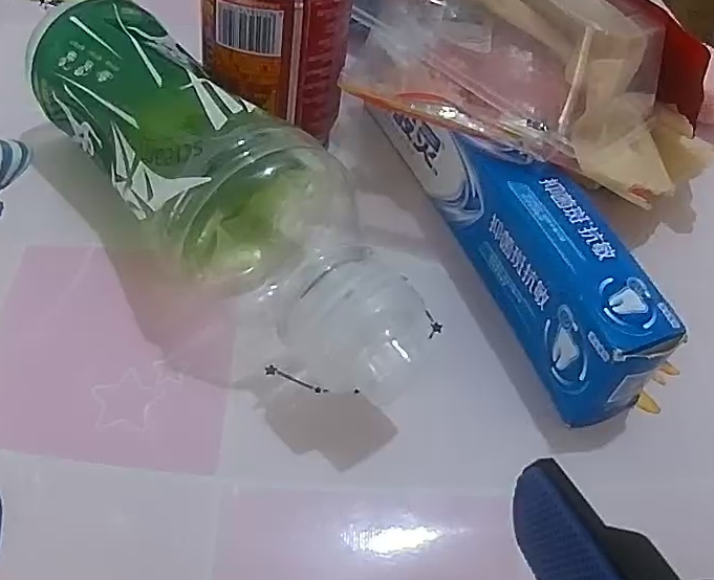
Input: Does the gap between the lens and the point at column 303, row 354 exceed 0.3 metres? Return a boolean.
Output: False
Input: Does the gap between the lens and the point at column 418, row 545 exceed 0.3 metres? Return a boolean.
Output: False
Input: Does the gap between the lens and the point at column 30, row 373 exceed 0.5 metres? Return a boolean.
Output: False
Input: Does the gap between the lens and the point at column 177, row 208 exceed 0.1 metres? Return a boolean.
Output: True
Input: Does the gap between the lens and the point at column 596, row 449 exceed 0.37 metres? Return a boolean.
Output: False
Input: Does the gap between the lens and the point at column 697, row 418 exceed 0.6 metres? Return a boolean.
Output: False
